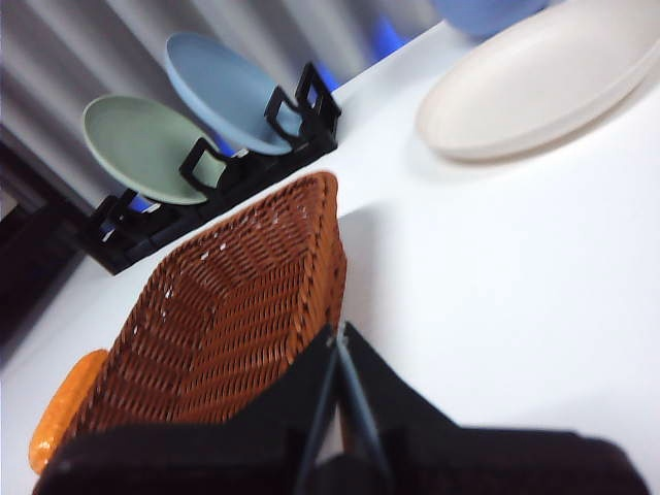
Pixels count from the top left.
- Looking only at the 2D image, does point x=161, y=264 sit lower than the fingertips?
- No.
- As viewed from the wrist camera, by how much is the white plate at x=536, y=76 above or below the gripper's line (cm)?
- 6.2 cm up.
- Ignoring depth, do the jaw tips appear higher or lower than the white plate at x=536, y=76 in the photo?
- Lower.
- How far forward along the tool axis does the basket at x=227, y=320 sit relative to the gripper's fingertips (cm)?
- 24.4 cm.
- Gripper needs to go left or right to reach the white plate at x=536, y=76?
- Right.
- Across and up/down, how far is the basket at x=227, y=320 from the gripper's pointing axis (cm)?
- 9.5 cm left, 13.1 cm down.
